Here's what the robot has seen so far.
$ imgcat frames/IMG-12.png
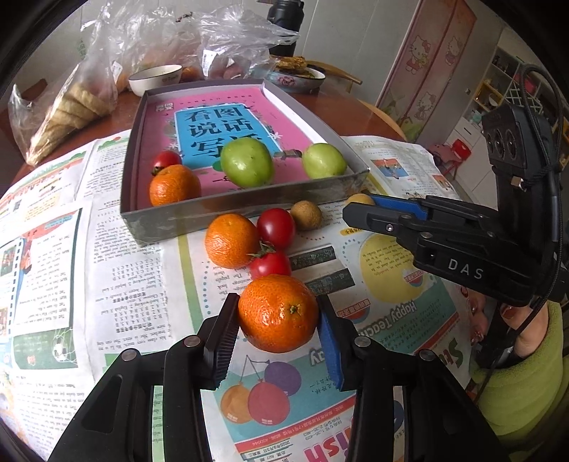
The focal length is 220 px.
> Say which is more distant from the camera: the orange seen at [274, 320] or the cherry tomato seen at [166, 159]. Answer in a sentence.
The cherry tomato is the farther one.
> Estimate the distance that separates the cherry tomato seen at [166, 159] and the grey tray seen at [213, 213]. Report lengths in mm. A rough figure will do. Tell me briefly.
Around 73 mm.
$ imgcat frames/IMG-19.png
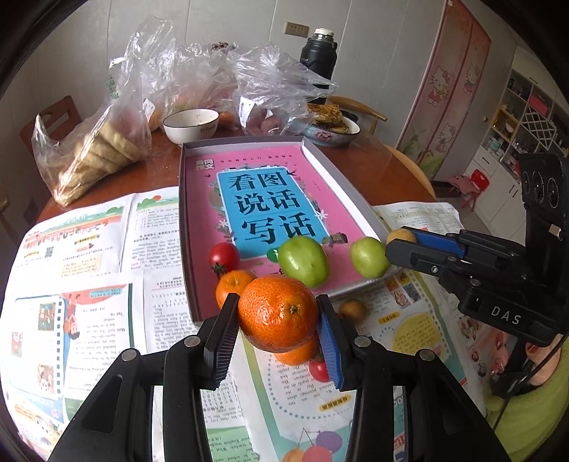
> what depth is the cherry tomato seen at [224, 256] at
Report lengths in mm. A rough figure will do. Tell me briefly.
197 mm.
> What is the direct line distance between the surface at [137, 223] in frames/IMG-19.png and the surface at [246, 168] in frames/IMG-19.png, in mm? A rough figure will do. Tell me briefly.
approx 187 mm
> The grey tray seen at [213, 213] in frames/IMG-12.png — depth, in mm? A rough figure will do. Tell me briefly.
About 161 mm from the camera.
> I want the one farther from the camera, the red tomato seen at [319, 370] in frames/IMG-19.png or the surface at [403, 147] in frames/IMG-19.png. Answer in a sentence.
The surface at [403, 147] in frames/IMG-19.png is further.
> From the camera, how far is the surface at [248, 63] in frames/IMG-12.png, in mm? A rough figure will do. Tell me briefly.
About 328 mm.
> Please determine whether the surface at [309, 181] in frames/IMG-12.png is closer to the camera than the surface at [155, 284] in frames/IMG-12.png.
No
